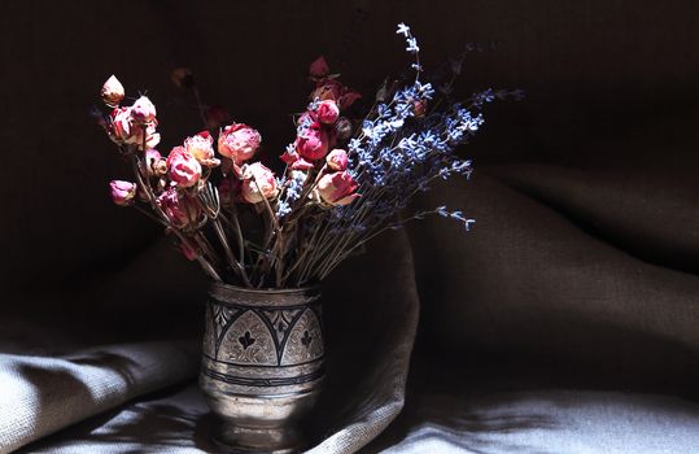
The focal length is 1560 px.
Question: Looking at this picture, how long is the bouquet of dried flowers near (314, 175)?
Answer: Around 256 millimeters, longest side.

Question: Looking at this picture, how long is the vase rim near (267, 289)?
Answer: Around 68 millimeters, longest side.

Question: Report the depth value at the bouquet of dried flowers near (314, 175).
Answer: Roughly 967 millimeters.

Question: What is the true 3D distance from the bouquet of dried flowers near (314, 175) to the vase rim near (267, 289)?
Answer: It comes to 80 millimeters.

